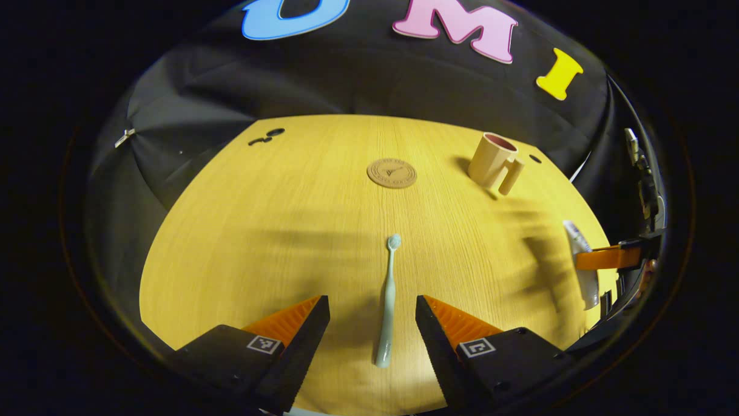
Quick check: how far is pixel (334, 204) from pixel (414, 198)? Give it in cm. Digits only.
12.4
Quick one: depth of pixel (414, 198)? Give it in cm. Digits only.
29.8
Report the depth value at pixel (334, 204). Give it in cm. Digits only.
27.5
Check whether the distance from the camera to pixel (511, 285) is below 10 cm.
no
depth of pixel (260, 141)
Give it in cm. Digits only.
40.8
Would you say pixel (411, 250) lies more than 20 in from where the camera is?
no
